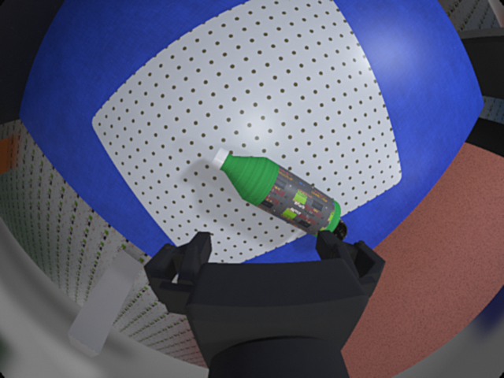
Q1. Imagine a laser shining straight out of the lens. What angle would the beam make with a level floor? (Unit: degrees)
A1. 67°

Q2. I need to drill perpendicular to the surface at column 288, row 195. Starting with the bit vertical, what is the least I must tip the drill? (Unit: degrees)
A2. 21°

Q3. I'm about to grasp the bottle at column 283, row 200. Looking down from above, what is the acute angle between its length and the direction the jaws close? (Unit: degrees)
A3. 31°

